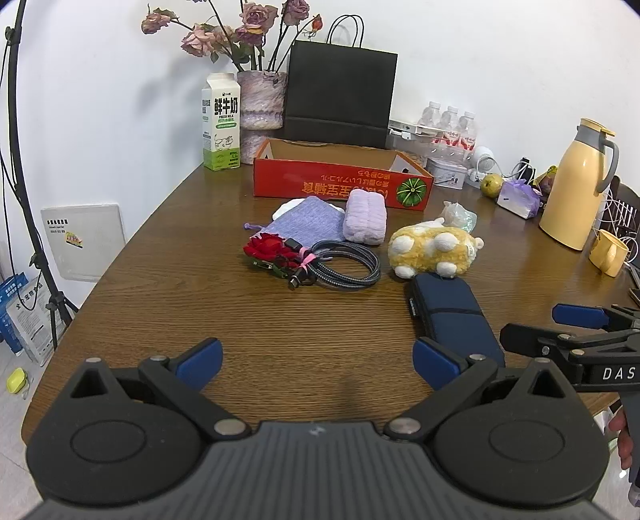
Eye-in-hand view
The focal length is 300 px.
The lilac plush roll is roughly 2.1 in across.
Between the milk carton and the lilac plush roll, the one that lies farther from the camera is the milk carton.
The depth of the red cardboard box is 19.1 in.
